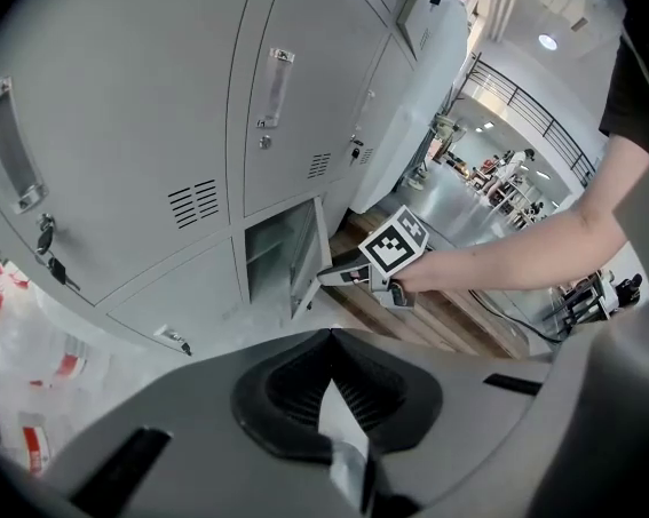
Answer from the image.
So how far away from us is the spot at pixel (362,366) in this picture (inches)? About 3.1 in
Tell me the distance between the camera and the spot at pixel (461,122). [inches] About 131.8 in
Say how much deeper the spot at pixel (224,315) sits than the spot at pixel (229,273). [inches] About 4.8 in
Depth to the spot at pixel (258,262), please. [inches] About 30.4 in
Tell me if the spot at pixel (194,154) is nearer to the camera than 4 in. No
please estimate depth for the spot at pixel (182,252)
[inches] About 9.4 in
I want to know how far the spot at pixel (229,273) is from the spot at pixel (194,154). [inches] About 11.7 in
